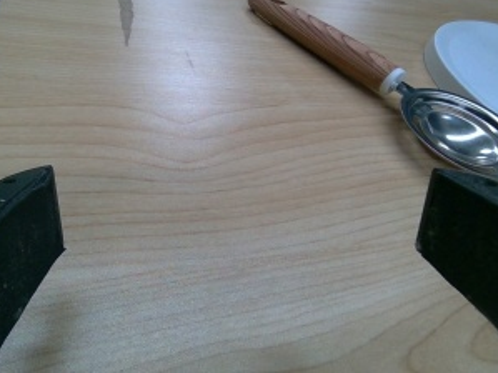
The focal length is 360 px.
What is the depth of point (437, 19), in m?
0.336
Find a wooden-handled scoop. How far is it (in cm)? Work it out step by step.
Pixel: (363, 65)
Opposite edges: (316, 54), (332, 27)
Span in pixels = √((332 − 316)² + (54 − 27)²) = 31 px
Real span ≈ 1.9 cm
Depth = focal length × real span ÷ span in pixels = 360 × 1.9 ÷ 31 = 22.1 cm
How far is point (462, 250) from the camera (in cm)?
8.0
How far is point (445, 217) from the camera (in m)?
0.085
